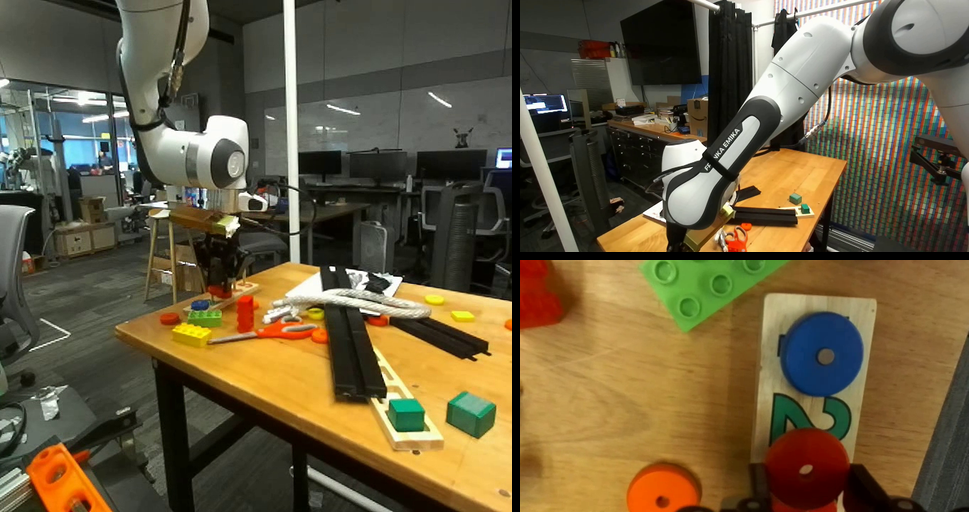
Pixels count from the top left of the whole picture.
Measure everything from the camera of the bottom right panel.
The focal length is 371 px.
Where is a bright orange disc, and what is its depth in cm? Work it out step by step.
Pixel: (657, 488)
Opposite edges: (628, 510), (693, 474)
Apparent size = √((693 - 628)² + (510 - 474)²) = 74 px
True size ≈ 3.9 cm
Depth = focal length × true size / apparent size = 371 × 3.9 / 74 = 19.6 cm
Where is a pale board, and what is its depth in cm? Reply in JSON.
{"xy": [772, 372], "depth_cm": 17.6}
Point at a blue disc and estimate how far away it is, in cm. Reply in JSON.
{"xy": [814, 373], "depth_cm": 16.8}
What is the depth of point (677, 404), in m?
0.189
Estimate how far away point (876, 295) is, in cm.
18.3
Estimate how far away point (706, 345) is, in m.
0.181
